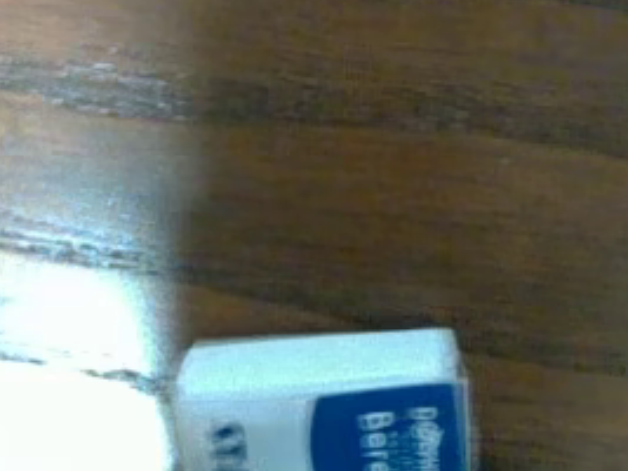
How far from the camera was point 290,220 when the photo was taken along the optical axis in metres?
0.087

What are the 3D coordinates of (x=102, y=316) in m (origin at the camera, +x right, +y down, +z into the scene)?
(-0.025, 0.010, 0.091)

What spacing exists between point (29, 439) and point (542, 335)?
64 millimetres

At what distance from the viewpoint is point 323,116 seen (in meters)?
0.084

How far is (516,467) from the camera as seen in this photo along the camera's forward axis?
0.304 feet

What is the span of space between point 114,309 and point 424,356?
0.122 ft

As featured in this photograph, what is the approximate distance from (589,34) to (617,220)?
0.021 m

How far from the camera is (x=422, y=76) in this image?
82mm

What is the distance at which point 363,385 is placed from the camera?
7.7 centimetres

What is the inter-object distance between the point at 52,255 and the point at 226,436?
0.030 metres

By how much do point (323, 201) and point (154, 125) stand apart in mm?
20

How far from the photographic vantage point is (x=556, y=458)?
92 millimetres

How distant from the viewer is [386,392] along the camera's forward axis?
77 millimetres

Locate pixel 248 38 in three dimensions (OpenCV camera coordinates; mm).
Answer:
(-7, -21, 83)

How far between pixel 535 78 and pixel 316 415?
0.139 feet

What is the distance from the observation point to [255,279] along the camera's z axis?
8.9 cm

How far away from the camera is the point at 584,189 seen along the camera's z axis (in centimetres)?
8.4

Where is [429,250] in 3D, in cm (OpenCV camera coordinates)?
(1.3, 0.2, 8.7)
